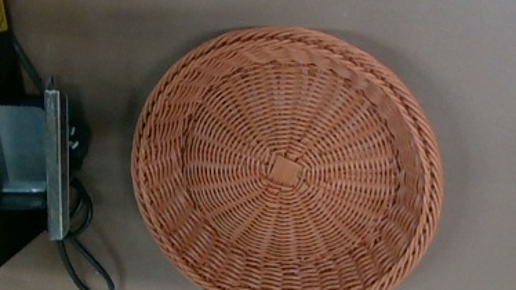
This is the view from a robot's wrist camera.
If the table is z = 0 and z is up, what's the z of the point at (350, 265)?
Its height is 3 centimetres.

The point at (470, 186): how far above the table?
It's 0 centimetres up.

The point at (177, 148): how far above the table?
It's 2 centimetres up.

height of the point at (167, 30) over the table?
Its height is 0 centimetres.

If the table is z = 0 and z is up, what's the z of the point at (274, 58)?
Its height is 3 centimetres.

